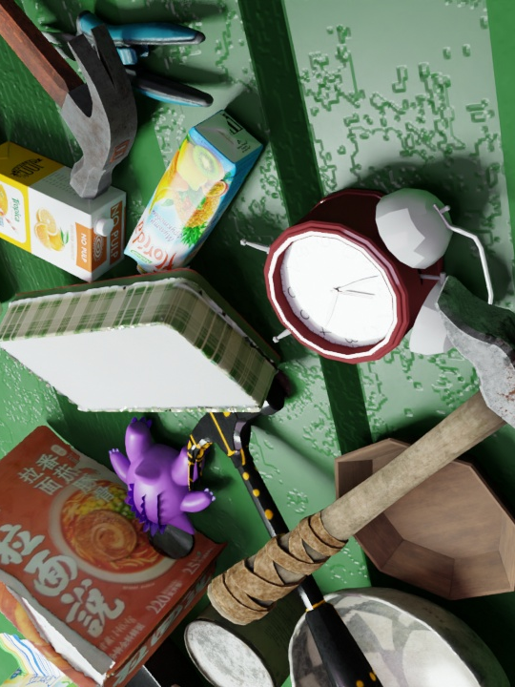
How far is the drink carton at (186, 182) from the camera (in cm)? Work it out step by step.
Endpoints: (234, 118), (140, 273)
Real size: about 11.7 cm
Size in the image = sqrt((234 - 140)^2 + (273 - 118)^2) = 181 px
Focal length: about 880 px
Depth = focal length * real size / size in the image = 880 * 11.7 / 181 = 56.9 cm
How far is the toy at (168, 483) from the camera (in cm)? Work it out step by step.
Endpoints: (127, 426), (192, 534)
Real size: about 10.6 cm
Size in the image = sqrt((192 - 127)^2 + (534 - 426)^2) = 126 px
Depth = focal length * real size / size in the image = 880 * 10.6 / 126 = 74.0 cm
